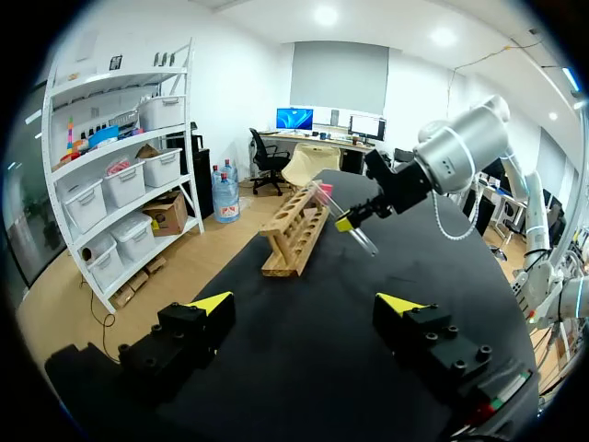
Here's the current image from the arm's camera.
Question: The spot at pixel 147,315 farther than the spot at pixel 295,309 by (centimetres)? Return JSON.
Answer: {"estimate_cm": 57.4}

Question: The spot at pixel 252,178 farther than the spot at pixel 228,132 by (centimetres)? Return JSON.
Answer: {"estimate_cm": 77.9}

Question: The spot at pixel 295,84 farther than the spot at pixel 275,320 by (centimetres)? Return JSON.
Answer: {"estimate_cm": 230.7}

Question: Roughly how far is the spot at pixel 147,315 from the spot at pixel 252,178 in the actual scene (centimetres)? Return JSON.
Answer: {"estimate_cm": 251.9}

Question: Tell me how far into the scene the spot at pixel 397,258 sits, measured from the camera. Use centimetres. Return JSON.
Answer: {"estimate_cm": 37.6}

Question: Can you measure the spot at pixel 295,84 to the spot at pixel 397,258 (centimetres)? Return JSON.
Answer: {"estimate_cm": 322.1}

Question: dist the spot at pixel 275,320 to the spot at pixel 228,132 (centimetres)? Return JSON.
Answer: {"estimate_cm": 254.5}

